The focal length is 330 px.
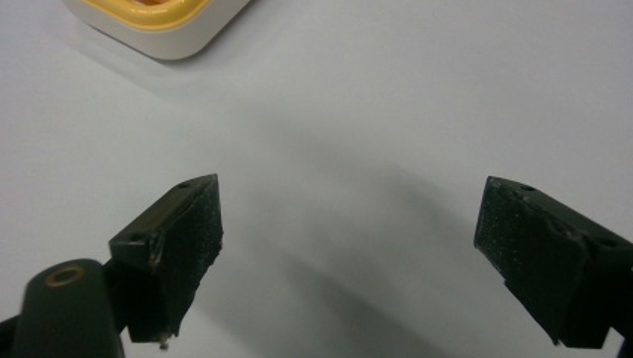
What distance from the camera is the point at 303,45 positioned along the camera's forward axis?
19.1 cm

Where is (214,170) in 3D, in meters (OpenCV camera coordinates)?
(-0.050, -0.004, 0.158)

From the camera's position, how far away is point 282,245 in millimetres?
144

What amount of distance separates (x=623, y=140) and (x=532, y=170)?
56 millimetres

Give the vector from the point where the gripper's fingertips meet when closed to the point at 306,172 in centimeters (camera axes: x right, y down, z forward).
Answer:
(-1.3, -1.0, 4.6)

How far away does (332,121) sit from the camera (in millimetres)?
170

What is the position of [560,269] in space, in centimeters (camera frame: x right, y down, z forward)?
(5.1, 1.9, 6.8)

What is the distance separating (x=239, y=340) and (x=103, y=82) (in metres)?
0.15

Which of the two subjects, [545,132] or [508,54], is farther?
[508,54]

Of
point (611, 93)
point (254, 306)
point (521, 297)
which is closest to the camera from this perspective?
point (521, 297)

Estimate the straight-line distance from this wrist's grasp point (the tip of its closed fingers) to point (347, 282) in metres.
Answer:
0.05

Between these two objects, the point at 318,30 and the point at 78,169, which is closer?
the point at 78,169

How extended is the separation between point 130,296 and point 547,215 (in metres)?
0.09

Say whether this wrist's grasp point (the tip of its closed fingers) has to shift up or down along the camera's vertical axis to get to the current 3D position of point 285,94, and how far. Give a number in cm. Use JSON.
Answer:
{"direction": "up", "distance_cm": 5.2}

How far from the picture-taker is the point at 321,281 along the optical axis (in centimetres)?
13.8

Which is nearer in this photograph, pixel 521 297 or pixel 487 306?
pixel 521 297

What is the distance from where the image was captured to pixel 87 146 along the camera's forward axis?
0.16m

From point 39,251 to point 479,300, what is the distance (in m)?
0.19

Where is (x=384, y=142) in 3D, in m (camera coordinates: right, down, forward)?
(0.035, -0.018, 0.166)

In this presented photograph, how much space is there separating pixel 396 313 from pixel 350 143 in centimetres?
8.2

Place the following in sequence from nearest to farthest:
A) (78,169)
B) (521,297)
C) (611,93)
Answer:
(521,297) < (78,169) < (611,93)

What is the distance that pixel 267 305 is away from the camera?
5.29 inches

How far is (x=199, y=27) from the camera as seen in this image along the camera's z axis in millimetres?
164

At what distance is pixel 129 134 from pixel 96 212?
42 mm

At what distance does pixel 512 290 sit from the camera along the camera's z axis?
82 millimetres

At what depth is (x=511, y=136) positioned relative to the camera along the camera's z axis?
16.9cm

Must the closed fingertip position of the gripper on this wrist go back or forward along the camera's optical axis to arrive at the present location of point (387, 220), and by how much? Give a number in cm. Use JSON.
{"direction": "forward", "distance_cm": 3.7}
